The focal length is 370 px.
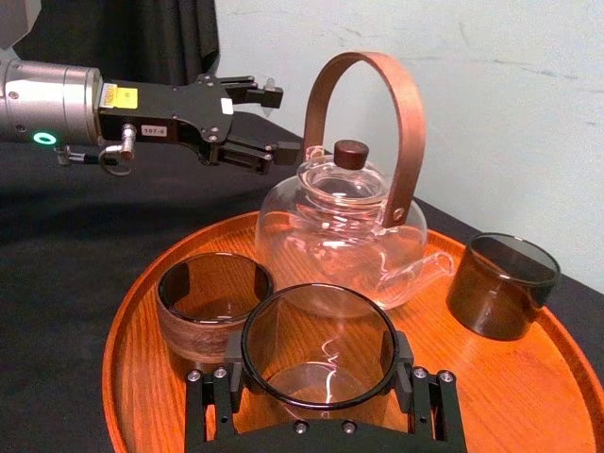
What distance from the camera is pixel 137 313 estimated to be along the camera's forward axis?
281 mm

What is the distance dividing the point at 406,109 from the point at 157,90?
199mm

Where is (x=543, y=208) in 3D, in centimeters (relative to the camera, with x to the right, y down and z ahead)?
(25.7, -2.6, 39.6)

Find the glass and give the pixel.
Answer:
[320,378]

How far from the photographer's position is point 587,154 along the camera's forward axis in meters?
0.35

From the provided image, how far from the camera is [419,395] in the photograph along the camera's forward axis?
14.6 cm

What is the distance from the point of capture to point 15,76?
0.25 m

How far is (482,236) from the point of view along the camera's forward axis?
307 millimetres

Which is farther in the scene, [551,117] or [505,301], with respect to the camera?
[551,117]

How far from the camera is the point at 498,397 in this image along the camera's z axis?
9.61 inches

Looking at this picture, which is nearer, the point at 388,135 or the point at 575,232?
the point at 575,232

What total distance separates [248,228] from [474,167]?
0.28 meters

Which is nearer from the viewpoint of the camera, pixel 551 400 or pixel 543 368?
pixel 551 400

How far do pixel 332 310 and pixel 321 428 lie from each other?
0.249ft

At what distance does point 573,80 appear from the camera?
1.140 ft

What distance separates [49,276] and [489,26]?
0.50 metres

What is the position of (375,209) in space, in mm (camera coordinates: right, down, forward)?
(50, -17, 264)

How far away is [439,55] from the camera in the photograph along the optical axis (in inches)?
17.74
